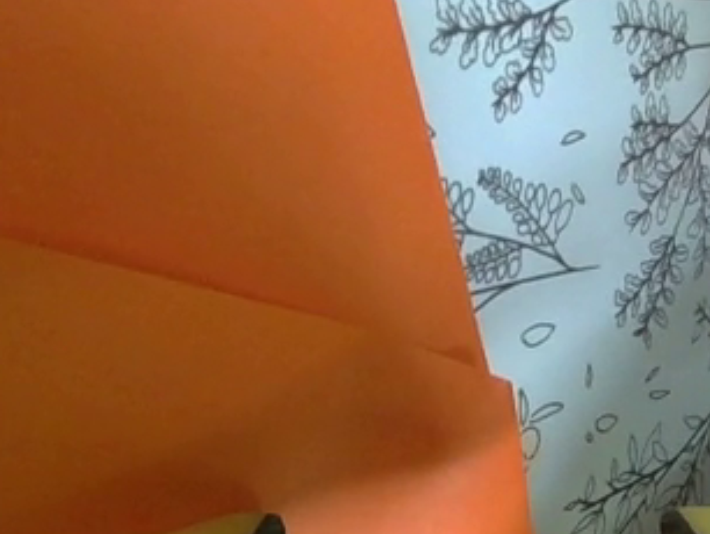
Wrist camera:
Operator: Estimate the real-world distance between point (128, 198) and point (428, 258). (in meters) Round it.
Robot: approx. 0.04 meters
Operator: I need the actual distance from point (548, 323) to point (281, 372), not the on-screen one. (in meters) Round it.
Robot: approx. 0.05 meters
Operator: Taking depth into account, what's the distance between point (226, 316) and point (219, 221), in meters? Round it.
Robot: approx. 0.01 meters
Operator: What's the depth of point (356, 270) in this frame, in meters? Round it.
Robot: approx. 0.10 meters
